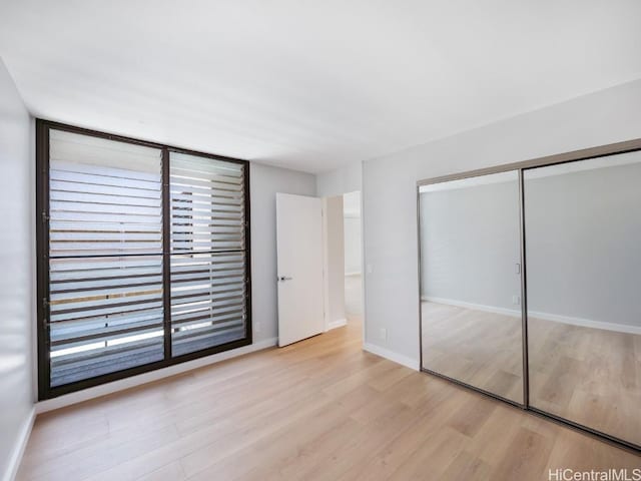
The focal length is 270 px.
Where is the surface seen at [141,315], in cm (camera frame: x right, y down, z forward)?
(-187, 78, 285)

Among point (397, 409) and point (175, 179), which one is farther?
point (175, 179)

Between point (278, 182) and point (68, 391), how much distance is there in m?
3.15

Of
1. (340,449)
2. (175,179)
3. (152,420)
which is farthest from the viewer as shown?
(175,179)

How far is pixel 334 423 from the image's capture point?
216 centimetres

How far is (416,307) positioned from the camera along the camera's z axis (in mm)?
3084

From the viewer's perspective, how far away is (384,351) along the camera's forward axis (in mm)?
3410

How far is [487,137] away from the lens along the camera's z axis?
8.38ft

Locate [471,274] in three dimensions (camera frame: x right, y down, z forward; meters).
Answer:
(1.50, 0.33, 2.72)

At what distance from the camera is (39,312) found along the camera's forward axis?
2316mm

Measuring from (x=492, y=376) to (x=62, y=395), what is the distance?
3917 mm

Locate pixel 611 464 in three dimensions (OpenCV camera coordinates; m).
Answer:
(1.83, 1.41, 1.72)

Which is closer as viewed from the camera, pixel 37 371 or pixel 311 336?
pixel 37 371

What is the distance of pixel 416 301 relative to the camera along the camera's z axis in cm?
308

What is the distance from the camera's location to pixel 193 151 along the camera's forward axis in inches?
127

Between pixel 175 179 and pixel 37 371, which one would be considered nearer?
pixel 37 371

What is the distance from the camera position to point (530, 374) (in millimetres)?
2330

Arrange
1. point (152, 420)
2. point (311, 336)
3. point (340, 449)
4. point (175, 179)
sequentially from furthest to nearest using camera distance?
point (311, 336) > point (175, 179) > point (152, 420) > point (340, 449)

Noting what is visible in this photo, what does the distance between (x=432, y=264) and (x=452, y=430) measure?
1.51 m

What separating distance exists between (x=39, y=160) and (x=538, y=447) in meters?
4.49

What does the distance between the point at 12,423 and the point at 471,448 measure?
9.89ft

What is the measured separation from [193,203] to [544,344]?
3754 mm

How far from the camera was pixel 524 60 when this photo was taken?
164 centimetres
